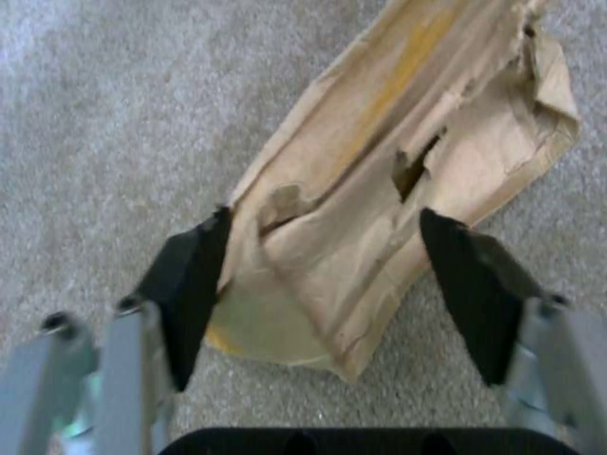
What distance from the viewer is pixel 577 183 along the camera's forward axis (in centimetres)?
13.9

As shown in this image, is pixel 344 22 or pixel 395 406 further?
pixel 344 22

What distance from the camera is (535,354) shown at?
74 millimetres

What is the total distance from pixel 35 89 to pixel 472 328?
294 mm

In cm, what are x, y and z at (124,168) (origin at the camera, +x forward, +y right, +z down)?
(19.0, -11.2, -2.8)

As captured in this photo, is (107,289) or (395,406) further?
(107,289)

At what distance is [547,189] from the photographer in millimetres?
141

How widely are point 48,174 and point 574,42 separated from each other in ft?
1.018

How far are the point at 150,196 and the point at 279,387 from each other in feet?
0.370

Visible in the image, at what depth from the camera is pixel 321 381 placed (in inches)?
5.57

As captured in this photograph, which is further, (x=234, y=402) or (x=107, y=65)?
(x=107, y=65)

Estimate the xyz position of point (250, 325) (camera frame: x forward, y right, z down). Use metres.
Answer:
(0.114, -0.020, 0.027)

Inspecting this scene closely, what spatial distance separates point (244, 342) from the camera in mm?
119

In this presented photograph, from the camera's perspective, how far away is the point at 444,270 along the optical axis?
0.105 meters

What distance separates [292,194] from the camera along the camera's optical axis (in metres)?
0.103

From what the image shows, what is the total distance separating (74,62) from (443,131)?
9.82 inches

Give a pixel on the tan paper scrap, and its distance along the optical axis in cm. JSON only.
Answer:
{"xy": [405, 170], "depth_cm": 11.5}

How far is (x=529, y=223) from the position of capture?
0.455ft
